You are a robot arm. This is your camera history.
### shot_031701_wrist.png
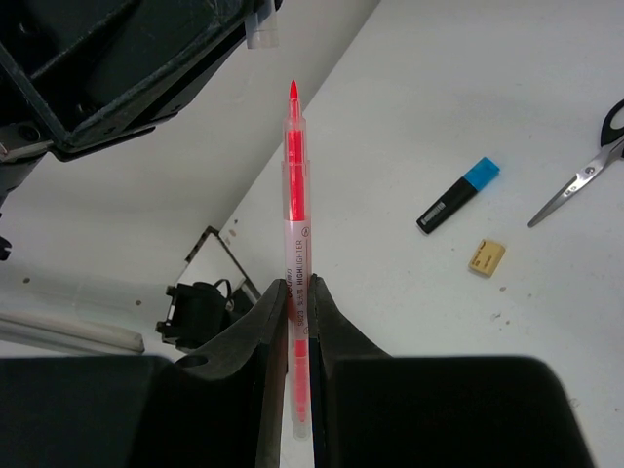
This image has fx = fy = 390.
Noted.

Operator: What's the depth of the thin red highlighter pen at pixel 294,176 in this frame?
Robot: 0.131 metres
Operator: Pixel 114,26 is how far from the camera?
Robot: 0.123 metres
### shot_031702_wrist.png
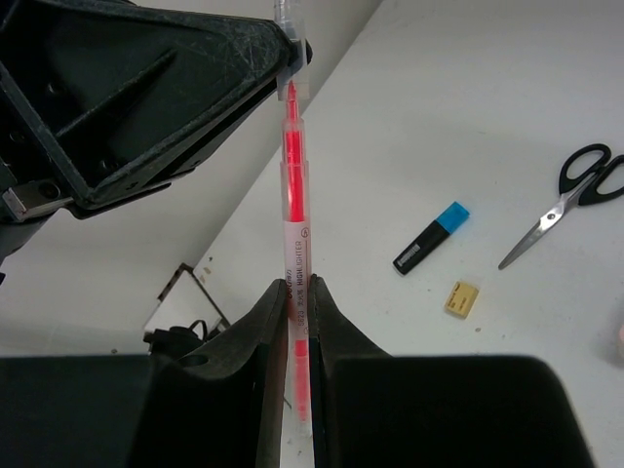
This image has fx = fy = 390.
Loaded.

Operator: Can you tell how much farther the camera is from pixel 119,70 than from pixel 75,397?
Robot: 0.093 metres
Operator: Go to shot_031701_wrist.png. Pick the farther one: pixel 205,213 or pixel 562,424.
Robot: Pixel 205,213
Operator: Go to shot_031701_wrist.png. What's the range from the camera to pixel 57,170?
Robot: 0.644 metres
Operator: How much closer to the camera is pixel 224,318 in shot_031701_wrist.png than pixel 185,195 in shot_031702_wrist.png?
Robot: 0.243 metres
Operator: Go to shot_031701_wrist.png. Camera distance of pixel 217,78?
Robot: 0.702 metres
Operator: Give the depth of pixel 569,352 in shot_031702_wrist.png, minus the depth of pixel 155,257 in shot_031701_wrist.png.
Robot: -0.466 metres
